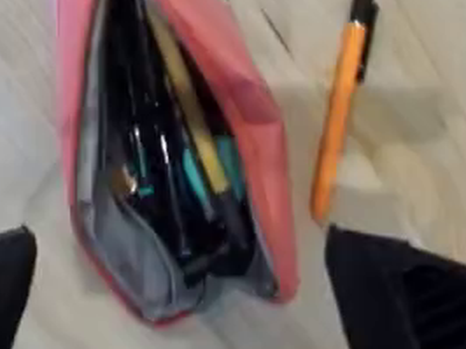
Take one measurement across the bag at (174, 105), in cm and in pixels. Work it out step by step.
Real size ≈ 9.5 cm
Endpoints: (60, 116), (271, 97)
Size in pixels = √((271 − 60)² + (116 − 97)²) = 212 px
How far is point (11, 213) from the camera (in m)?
0.384
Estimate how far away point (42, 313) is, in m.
0.395
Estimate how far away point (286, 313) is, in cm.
39.2
